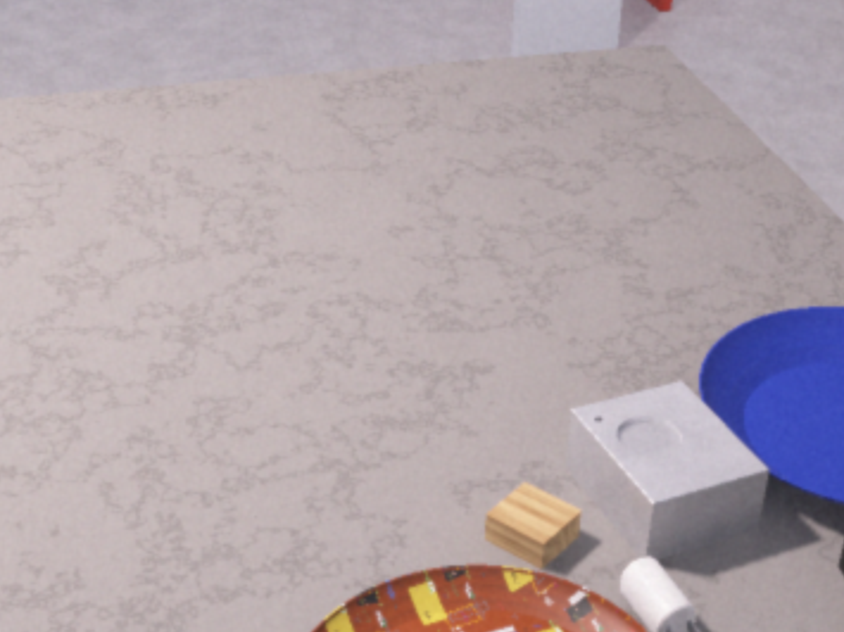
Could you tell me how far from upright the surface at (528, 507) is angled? 90 degrees.
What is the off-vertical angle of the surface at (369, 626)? 65 degrees.
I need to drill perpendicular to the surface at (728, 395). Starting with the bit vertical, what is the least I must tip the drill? 37 degrees.
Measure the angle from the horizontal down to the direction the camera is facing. 32 degrees.
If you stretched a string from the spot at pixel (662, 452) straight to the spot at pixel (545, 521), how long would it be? 8.0 centimetres.
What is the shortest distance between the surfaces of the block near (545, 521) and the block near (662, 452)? 2.3 centimetres.
